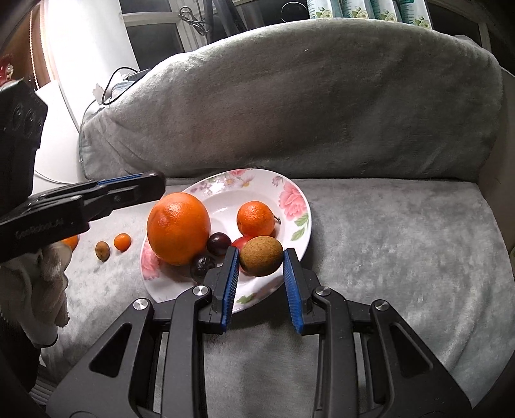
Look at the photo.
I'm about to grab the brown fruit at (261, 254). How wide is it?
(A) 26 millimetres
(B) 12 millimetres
A

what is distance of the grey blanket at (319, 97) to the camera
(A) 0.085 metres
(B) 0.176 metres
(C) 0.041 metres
B

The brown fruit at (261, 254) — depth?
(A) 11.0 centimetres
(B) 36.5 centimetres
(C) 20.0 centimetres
A

